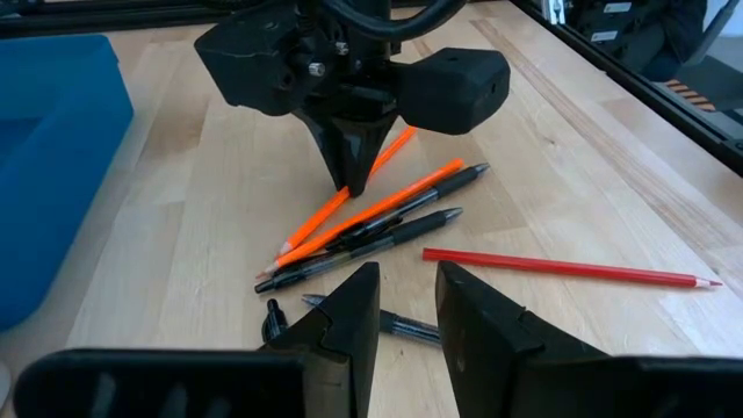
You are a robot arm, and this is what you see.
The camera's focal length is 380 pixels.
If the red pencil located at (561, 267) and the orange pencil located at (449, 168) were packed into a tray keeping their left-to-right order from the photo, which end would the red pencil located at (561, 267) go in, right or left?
right

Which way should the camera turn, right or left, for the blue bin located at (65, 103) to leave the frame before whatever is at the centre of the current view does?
right

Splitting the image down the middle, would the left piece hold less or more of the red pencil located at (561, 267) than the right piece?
less

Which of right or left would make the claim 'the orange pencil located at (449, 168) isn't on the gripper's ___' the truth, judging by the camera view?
left

